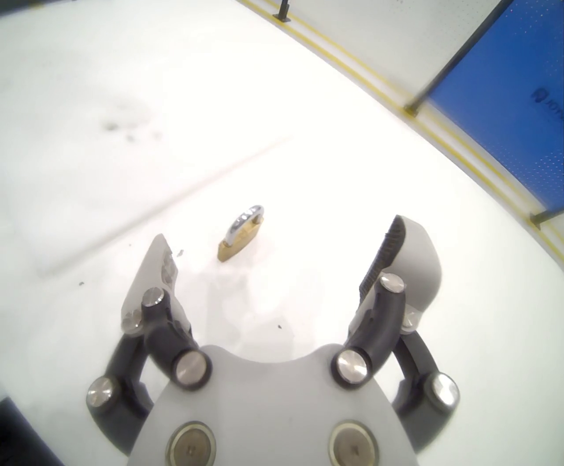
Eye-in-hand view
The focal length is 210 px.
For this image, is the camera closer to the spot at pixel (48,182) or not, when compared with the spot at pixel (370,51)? Yes.
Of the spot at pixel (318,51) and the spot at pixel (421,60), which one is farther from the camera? spot at pixel (318,51)
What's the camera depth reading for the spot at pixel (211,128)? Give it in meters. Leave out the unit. 0.25
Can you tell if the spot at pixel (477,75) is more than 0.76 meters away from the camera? Yes.
